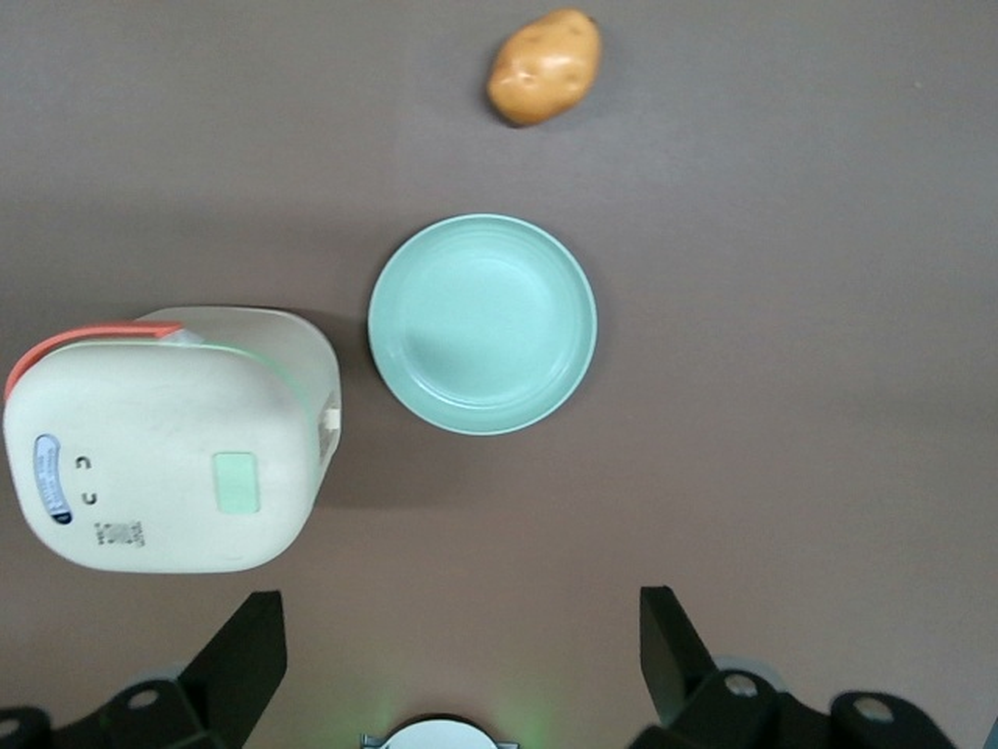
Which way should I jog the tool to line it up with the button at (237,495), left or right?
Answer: left
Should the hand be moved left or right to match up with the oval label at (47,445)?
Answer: left
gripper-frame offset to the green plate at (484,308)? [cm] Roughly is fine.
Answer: left by 1 centimeter, up by 6 centimeters and forward by 40 centimeters
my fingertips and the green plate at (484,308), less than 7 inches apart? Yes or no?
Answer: no
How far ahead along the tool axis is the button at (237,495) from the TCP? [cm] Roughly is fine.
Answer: roughly 23 centimeters
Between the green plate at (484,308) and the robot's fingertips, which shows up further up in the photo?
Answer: the green plate at (484,308)
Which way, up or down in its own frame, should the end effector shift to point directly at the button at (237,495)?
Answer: down
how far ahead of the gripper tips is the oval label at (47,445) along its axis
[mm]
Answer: roughly 214 millimeters
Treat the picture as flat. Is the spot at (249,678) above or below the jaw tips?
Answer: below
